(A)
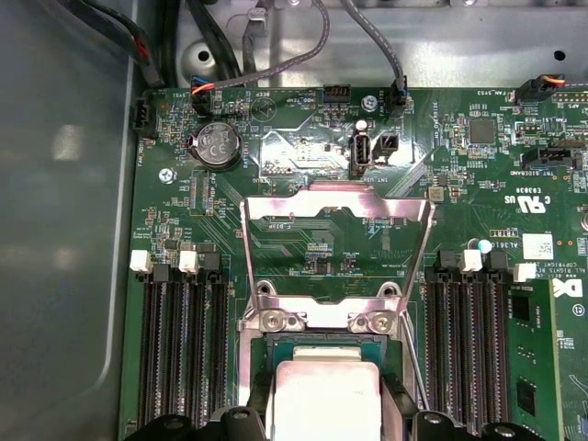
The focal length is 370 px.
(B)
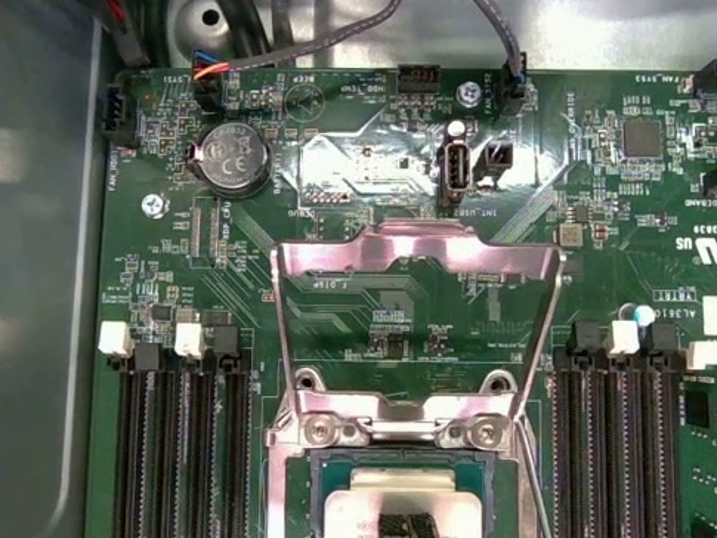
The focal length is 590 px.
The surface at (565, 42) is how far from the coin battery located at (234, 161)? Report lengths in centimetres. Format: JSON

{"result_cm": 11.7}

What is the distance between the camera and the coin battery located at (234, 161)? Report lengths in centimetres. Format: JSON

{"result_cm": 17.1}

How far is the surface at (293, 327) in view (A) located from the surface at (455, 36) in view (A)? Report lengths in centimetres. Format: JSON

{"result_cm": 17.0}

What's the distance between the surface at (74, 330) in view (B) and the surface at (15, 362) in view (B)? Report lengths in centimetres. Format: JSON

{"result_cm": 2.7}

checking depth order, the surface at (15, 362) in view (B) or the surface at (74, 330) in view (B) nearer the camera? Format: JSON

{"result": "surface at (15, 362) in view (B)"}

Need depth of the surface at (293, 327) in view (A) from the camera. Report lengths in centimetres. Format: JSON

{"result_cm": 15.5}

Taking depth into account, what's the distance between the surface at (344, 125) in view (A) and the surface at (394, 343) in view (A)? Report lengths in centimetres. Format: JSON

{"result_cm": 10.1}

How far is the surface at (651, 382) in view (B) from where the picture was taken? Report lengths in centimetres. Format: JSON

{"result_cm": 16.2}

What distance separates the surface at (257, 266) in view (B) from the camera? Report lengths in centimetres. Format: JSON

{"result_cm": 17.4}

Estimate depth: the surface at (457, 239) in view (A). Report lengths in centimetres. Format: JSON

{"result_cm": 16.3}

